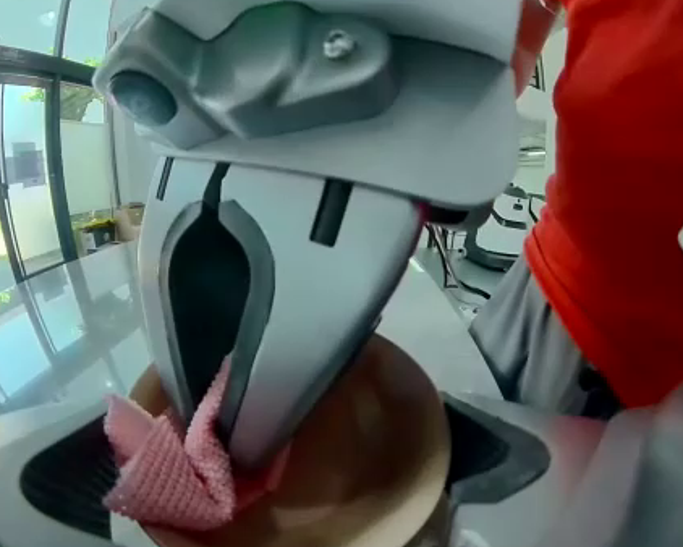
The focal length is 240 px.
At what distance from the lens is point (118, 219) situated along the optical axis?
2.386m

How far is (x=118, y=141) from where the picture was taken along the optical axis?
2.433 meters

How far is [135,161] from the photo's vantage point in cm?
272.7

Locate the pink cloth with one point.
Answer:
(167, 468)

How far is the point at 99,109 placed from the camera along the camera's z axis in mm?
2031

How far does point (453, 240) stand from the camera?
14.201ft

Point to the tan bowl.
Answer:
(381, 465)

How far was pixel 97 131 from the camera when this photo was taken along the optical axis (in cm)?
210.3
